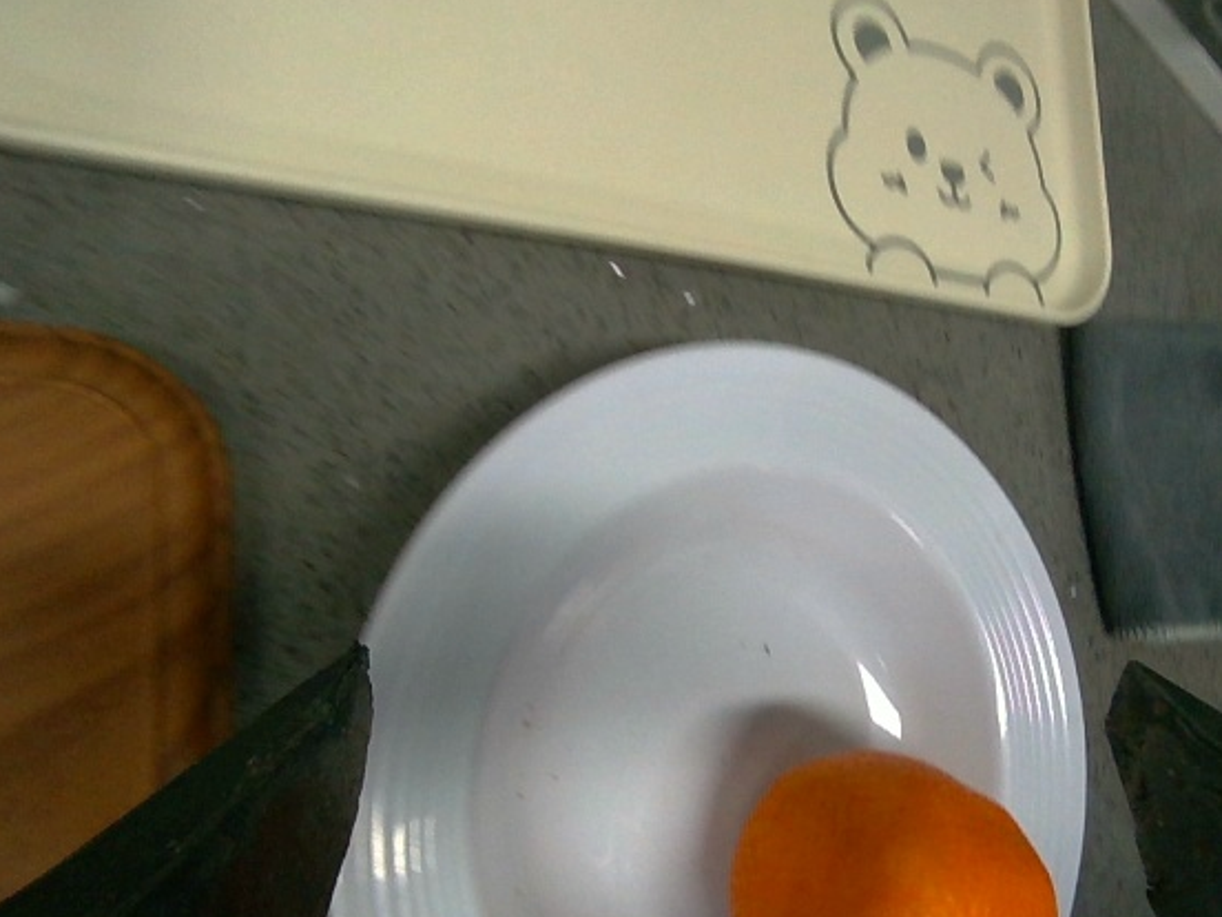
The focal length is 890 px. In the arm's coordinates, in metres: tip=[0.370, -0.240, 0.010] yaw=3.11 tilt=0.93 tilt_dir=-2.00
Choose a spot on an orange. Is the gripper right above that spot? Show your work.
Orange: at (895, 911)
Where the gripper would land: (464, 741)
Offset right in the image ≈ 0.082 m
Offset up in the image ≈ -0.032 m
Image right, in the arm's axes = (cos(yaw), sin(yaw)) = (cos(3.11), sin(3.11)) = (-1.000, 0.032)
Image up, in the arm's axes = (-sin(yaw), cos(yaw)) = (-0.032, -1.000)
Move = offset right · image right + offset up · image up = 0.082 · (-1.000, 0.032) + (-0.032) · (-0.032, -1.000) = (-0.081, 0.035) m
Target = tip + move = (0.370, -0.240) + (-0.081, 0.035) = (0.289, -0.205) m
Length of the move = √((-0.081)² + 0.035²) = 0.088 m
Lined up (within 0.02 m)? 0.088 ≥ 0.02, so no
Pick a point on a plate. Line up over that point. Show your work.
Plate: at (727, 568)
Where the gripper would land: (464, 741)
Offset right in the image ≈ 0.072 m
Offset up in the image ≈ 0.050 m
Image right, in the arm's axes = (cos(yaw), sin(yaw)) = (cos(3.11), sin(3.11)) = (-1.000, 0.032)
Image up, in the arm's axes = (-sin(yaw), cos(yaw)) = (-0.032, -1.000)
Move = offset right · image right + offset up · image up = 0.072 · (-1.000, 0.032) + 0.050 · (-0.032, -1.000) = (-0.074, -0.048) m
Target = tip + move = (0.370, -0.240) + (-0.074, -0.048) = (0.296, -0.288) m
Length of the move = √((-0.074)² + (-0.048)²) = 0.088 m
Lined up before moving (within 0.02 m)? 0.088 ≥ 0.02, so no
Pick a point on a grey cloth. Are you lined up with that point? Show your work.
Grey cloth: at (1178, 406)
Where the gripper would land: (464, 741)
Offset right in the image ≈ 0.280 m
Offset up in the image ≈ 0.144 m
Image right, in the arm's axes = (cos(yaw), sin(yaw)) = (cos(3.11), sin(3.11)) = (-1.000, 0.032)
Image up, in the arm's axes = (-sin(yaw), cos(yaw)) = (-0.032, -1.000)
Move = offset right · image right + offset up · image up = 0.280 · (-1.000, 0.032) + 0.144 · (-0.032, -1.000) = (-0.285, -0.135) m
Target = tip + move = (0.370, -0.240) + (-0.285, -0.135) = (0.085, -0.375) m
Length of the move = √((-0.285)² + (-0.135)²) = 0.315 m
Lined up (within 0.02 m)? 0.315 ≥ 0.02, so no
